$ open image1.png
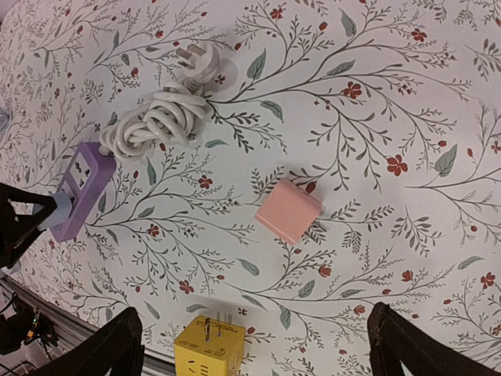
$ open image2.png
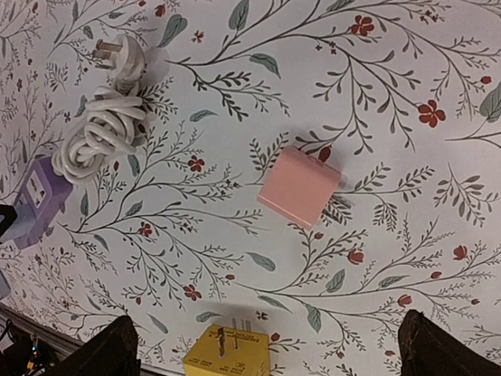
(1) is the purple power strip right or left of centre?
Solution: left
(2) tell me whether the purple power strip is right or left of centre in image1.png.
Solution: left
